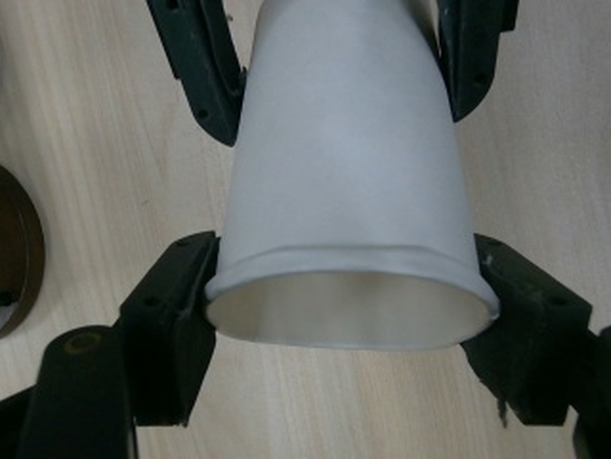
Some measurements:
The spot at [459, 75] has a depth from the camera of 99 millimetres.
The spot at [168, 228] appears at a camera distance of 204 millimetres.
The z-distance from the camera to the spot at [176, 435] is 208 millimetres.
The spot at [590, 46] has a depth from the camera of 171 millimetres.
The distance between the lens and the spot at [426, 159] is 70 millimetres.
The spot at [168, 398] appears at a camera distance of 69 millimetres.
